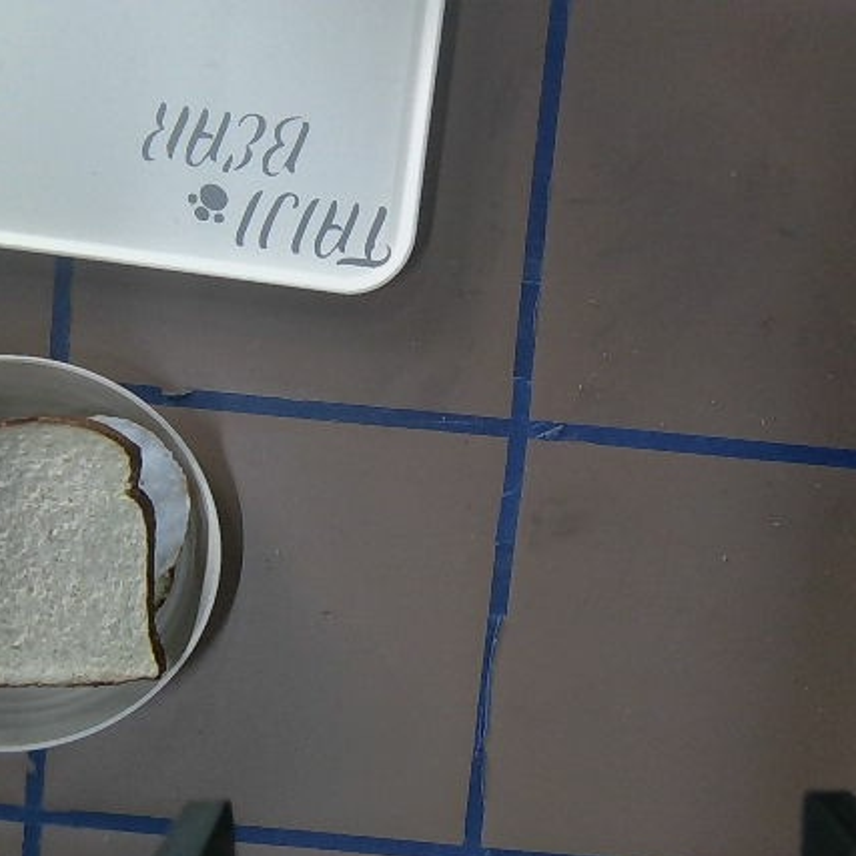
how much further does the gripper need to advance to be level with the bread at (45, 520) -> 30.7 centimetres.
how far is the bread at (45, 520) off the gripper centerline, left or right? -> About 21.4 centimetres to the left.
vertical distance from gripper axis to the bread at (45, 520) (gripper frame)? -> 0.8 centimetres up relative to the gripper axis.
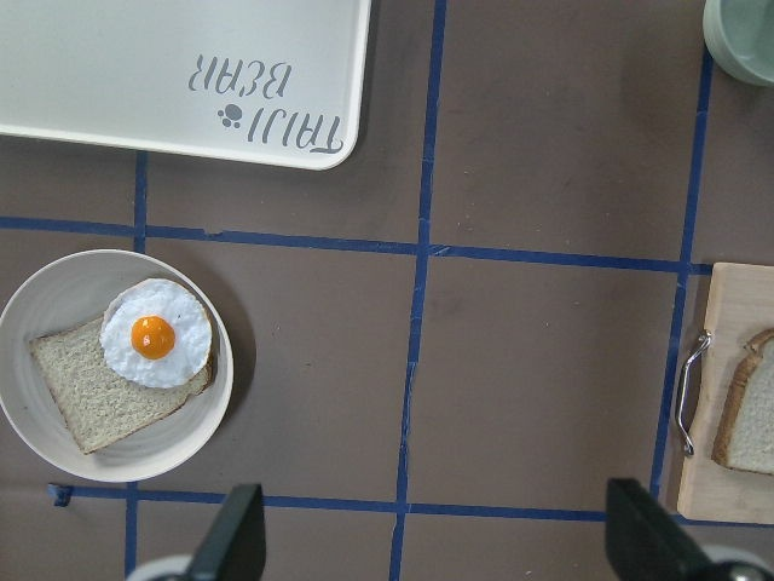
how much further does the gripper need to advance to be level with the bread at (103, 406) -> 29.8 centimetres.
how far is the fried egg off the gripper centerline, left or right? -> About 20.0 centimetres to the left.
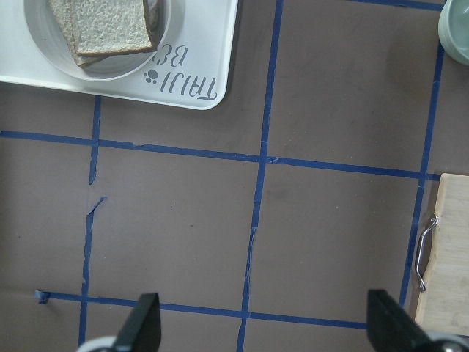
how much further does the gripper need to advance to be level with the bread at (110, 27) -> 27.6 centimetres.
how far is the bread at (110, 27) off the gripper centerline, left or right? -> About 16.8 centimetres to the left.
